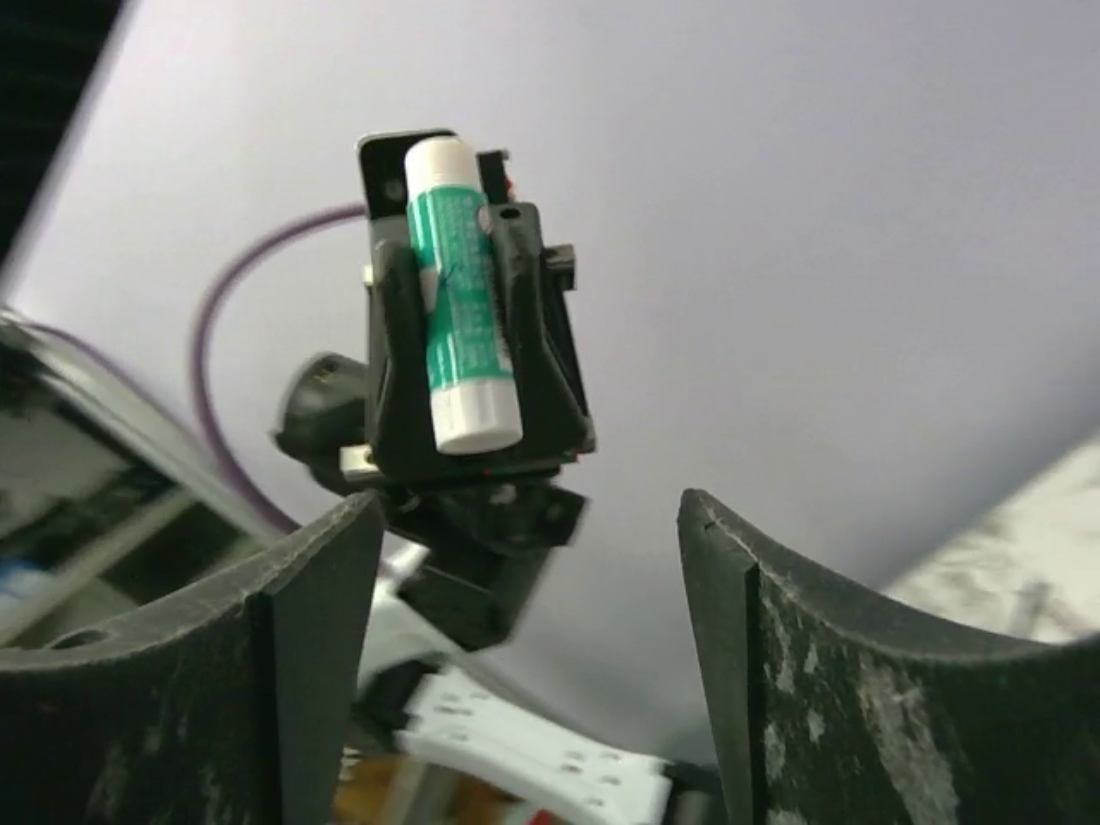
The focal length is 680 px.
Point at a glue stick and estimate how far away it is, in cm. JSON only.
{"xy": [471, 385], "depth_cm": 14.4}
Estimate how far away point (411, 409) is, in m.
0.174
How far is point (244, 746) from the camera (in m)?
0.082
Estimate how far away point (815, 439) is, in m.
0.662
